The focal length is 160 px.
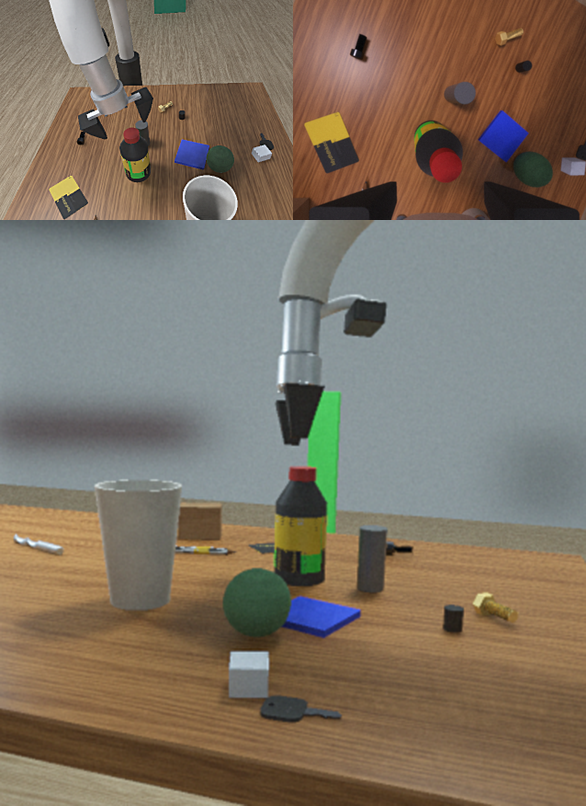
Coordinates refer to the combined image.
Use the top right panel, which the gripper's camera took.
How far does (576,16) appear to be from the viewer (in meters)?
0.31

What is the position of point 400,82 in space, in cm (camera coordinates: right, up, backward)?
(-6.5, 4.4, -26.2)

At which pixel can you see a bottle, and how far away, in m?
[438, 151], 0.160 m

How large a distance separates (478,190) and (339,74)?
0.31 m

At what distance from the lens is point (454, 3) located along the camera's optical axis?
0.879 ft

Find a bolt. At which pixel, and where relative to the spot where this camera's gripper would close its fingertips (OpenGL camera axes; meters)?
(359, 48), offset (-0.119, 0.155, -0.107)

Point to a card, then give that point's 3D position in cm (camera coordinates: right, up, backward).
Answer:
(332, 142), at (-16.9, -5.1, -24.9)

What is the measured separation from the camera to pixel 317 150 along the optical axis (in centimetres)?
24.6

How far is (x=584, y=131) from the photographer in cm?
33.0

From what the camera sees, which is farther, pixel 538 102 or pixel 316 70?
pixel 538 102

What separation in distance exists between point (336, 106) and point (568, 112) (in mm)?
412

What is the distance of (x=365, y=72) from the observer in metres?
0.25

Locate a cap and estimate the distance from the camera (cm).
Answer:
[523, 66], 27.5 cm

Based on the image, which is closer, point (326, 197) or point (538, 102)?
point (326, 197)

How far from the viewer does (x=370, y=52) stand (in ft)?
0.82

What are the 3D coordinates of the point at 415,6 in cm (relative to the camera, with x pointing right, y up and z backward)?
(-4.0, 16.5, -25.7)

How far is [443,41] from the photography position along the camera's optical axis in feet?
0.88

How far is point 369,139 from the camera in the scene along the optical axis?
260 mm

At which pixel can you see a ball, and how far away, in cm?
(533, 169), 25.8 cm

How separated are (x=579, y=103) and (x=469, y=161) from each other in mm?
239

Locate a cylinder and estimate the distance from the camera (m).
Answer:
[460, 93], 0.212 m

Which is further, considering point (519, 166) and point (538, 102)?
point (538, 102)

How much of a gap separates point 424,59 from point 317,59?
16.1cm
